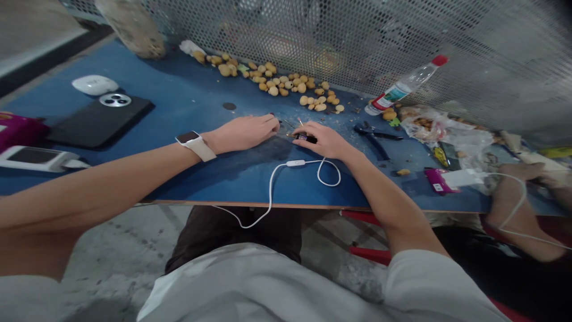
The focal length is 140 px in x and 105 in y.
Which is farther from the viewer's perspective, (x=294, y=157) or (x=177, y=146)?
(x=294, y=157)

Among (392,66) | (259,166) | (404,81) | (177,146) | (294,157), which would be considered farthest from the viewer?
(392,66)

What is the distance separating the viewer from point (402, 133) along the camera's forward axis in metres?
0.531

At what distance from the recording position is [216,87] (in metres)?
0.379

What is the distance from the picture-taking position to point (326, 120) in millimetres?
437

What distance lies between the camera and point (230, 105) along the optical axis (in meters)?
0.357

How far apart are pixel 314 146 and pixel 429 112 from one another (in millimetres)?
582

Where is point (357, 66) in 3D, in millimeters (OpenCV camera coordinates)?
(251, -435, 472)

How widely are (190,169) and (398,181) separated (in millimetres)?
524

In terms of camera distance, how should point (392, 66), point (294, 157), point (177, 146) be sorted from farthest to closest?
point (392, 66) → point (294, 157) → point (177, 146)

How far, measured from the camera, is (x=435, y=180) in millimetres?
421

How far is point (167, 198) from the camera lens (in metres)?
0.234

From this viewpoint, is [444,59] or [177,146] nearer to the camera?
[177,146]

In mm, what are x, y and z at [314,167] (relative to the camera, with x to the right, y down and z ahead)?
(74, 14, 334)

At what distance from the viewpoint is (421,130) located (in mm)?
501

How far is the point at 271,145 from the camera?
33.3cm

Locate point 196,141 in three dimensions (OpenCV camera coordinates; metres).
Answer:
(-0.132, -0.043, 0.212)

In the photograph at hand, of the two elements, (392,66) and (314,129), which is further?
(392,66)

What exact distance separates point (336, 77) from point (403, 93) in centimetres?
23.4

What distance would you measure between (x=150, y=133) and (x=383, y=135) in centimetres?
63.9

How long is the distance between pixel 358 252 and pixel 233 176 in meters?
1.387

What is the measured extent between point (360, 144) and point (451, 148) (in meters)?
0.466

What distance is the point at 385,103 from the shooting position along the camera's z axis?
0.467 metres
